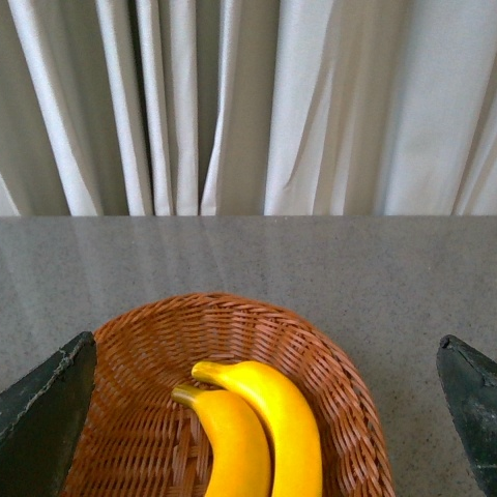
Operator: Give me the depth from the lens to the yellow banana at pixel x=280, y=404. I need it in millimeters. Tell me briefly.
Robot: Close to 307 millimetres.
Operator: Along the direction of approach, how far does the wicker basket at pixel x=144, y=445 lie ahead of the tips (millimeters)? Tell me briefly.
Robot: Around 127 millimetres to go.
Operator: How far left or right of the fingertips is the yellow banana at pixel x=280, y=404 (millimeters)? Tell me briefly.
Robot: Best guess: 26 millimetres right.
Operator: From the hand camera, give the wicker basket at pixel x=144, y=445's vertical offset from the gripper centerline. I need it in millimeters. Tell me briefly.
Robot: Just 223 millimetres down.
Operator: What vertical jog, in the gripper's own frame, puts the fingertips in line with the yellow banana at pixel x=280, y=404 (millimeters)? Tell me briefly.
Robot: The gripper should go 182 millimetres down.
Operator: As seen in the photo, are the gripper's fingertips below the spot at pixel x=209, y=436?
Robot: No.
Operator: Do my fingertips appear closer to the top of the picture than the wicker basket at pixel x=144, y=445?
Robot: Yes.
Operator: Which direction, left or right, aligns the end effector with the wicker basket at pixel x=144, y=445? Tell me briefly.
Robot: It's left for the wicker basket at pixel x=144, y=445.
